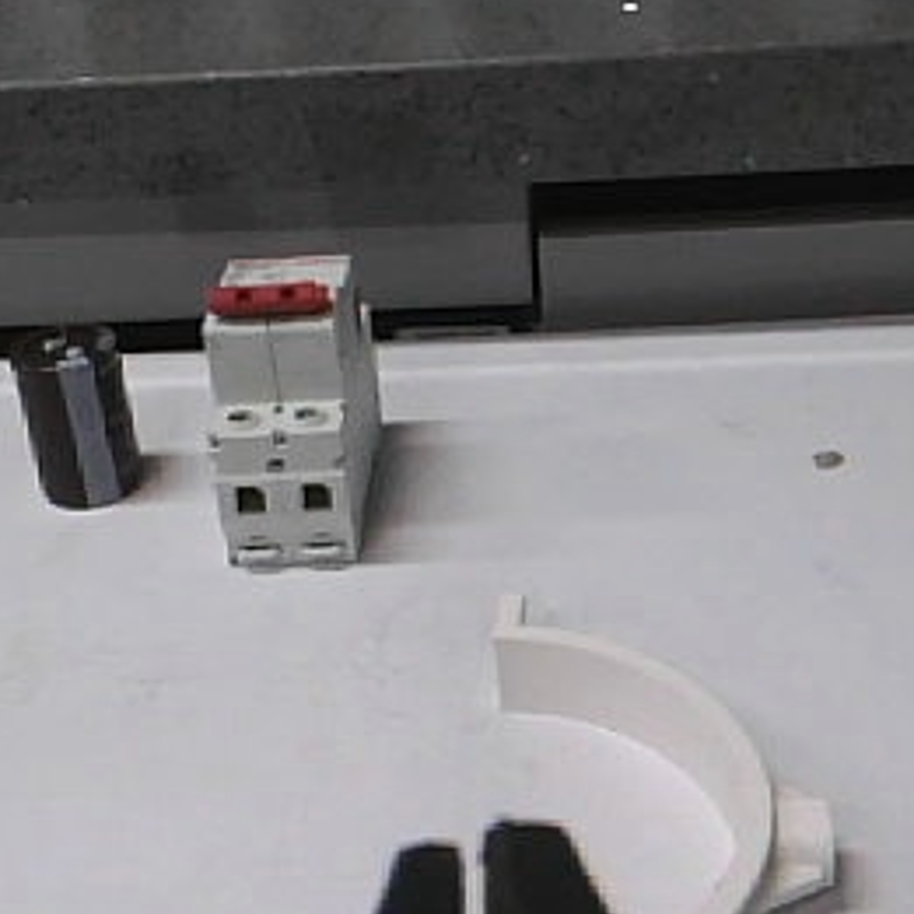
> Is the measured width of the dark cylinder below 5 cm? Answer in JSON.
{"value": true}
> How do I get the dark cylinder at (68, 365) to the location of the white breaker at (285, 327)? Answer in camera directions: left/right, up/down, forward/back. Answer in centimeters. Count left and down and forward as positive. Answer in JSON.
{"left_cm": -6, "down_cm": -1, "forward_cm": -4}
